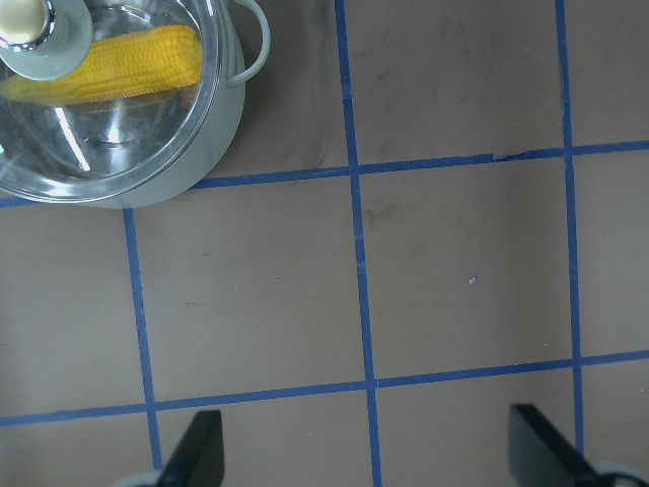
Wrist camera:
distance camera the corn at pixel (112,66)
Approximately 396 millimetres.
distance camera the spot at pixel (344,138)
Approximately 500 millimetres.
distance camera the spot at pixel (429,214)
Approximately 512 millimetres.
